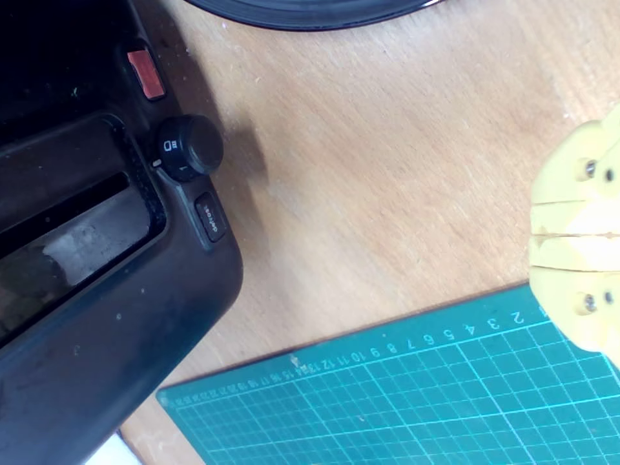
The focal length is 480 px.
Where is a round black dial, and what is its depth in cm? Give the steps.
Location: (190, 147)
Edges: (184, 115), (195, 178)
Span in pixels = √((195 − 184)² + (178 − 115)²) = 64 px
True span ≈ 3.6 cm
Distance from the camera = focal length × true span ÷ span in pixels = 480 × 3.6 ÷ 64 = 27.0 cm
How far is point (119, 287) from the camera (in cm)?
24.0
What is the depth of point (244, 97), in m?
0.313
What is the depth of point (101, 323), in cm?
22.9
